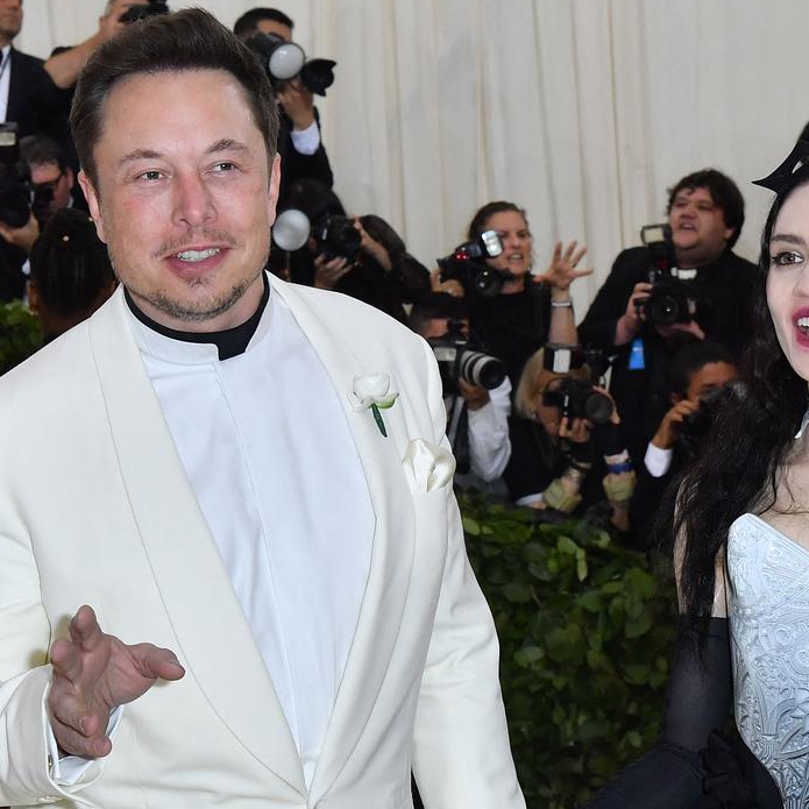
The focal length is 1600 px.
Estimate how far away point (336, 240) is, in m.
5.33
